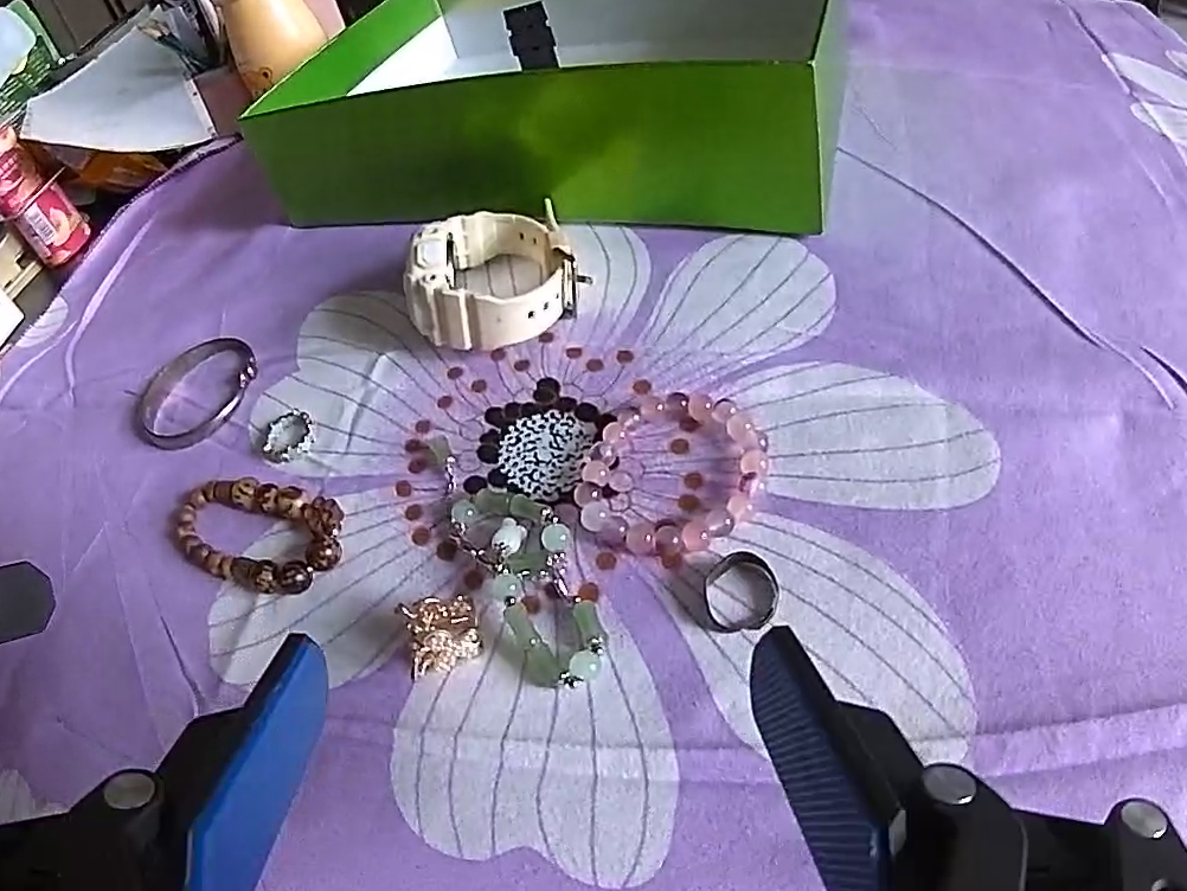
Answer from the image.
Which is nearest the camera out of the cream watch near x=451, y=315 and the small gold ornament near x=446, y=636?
Of the cream watch near x=451, y=315 and the small gold ornament near x=446, y=636, nearest the camera position is the small gold ornament.
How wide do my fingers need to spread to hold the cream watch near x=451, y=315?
The width across the cream watch near x=451, y=315 works out to 61 millimeters.
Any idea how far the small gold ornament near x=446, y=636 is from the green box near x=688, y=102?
The segment joining the small gold ornament near x=446, y=636 and the green box near x=688, y=102 has a length of 194 millimeters.
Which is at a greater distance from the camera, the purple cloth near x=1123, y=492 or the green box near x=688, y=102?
Of the two, the purple cloth near x=1123, y=492 and the green box near x=688, y=102, the farther is the green box.
